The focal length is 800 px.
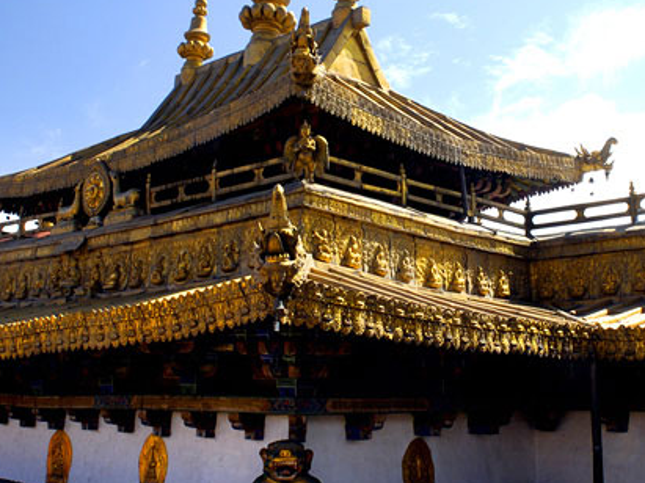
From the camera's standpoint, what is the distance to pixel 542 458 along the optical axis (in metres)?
12.4

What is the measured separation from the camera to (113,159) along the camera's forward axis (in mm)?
13781

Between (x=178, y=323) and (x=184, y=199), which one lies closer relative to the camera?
(x=178, y=323)

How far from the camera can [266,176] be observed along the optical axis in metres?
12.6

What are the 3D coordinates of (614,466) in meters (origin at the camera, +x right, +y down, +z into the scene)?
(4.17, 3.21, 11.46)

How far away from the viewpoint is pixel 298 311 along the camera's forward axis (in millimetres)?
7029

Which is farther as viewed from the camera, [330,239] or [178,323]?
[330,239]

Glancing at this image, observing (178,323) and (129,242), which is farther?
(129,242)

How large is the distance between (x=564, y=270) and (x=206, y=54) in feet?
36.0

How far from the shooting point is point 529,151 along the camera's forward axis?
1412 cm

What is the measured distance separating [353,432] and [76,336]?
343 cm

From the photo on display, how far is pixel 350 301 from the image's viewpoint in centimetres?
744

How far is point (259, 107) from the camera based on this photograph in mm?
11324

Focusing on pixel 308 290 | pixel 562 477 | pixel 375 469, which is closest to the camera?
pixel 308 290

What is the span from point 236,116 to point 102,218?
138 inches

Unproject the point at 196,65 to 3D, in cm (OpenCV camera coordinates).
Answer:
(-306, -431, 1934)

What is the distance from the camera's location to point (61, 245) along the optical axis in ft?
44.8

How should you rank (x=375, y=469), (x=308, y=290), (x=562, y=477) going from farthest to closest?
(x=562, y=477)
(x=375, y=469)
(x=308, y=290)

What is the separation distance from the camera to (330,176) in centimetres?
1076

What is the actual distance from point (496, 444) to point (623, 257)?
11.5 feet

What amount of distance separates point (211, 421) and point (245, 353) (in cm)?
151

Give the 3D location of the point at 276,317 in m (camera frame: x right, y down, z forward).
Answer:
(-0.39, 0.65, 6.95)

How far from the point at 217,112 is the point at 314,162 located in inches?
99.7
